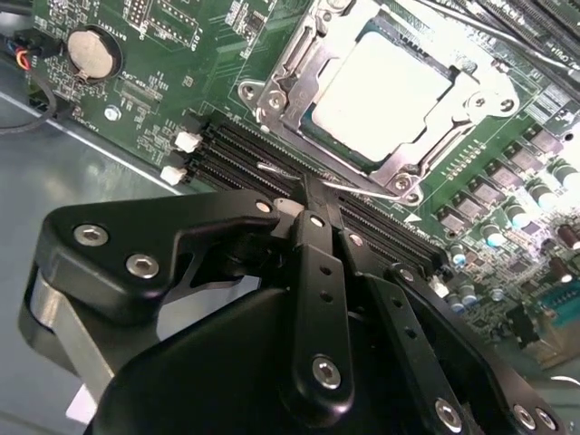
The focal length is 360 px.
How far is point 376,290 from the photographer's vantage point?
0.325 feet

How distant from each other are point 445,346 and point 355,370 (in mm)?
39

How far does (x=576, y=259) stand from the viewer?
0.185 metres

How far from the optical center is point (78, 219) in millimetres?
75

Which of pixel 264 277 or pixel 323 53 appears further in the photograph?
pixel 323 53

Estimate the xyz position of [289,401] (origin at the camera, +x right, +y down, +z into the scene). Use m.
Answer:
(0.000, 0.032, 0.062)

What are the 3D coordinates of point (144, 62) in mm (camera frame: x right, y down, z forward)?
(-65, -68, 161)

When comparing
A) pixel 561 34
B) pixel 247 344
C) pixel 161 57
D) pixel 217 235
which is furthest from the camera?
pixel 161 57

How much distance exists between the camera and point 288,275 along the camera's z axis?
9.8 cm

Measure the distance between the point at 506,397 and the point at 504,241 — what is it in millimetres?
126

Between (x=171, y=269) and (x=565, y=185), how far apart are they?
0.170m

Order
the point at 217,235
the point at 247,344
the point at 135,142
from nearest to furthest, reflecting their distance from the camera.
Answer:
the point at 247,344 → the point at 217,235 → the point at 135,142

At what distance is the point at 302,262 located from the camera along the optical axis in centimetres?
9.4

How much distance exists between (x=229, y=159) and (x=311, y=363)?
130mm

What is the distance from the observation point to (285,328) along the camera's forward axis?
3.03 inches

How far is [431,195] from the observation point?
0.179 meters

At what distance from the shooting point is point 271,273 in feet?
0.377

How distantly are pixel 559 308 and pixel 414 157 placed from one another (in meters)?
0.128

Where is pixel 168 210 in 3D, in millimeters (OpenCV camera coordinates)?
(-30, -1, 91)

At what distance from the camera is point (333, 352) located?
70 millimetres

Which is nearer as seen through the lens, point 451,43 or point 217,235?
point 217,235

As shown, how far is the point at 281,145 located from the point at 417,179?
66 mm

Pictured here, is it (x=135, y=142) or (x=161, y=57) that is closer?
(x=161, y=57)
